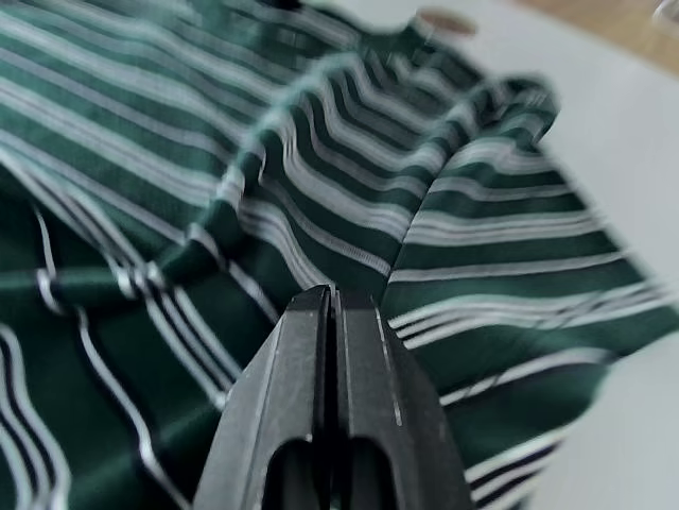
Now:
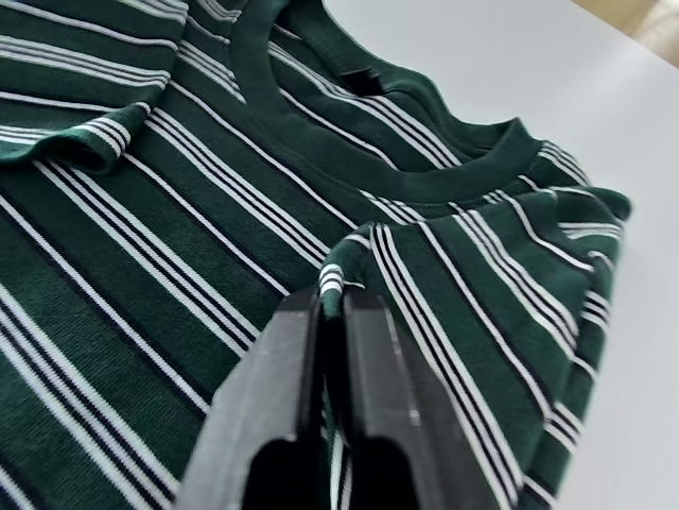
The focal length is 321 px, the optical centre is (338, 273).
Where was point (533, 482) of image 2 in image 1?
out of view
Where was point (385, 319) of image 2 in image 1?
on the gripper
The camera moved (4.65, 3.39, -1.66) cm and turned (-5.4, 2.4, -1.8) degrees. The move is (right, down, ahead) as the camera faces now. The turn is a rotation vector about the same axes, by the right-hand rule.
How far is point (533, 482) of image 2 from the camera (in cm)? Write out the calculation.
Match in image 1: out of view, so can't triangulate
Depth by eye: about 8.7 cm
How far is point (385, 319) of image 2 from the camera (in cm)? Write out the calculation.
Match in image 1: it moves with the camera, so can't triangulate
Depth by eye: about 8.0 cm
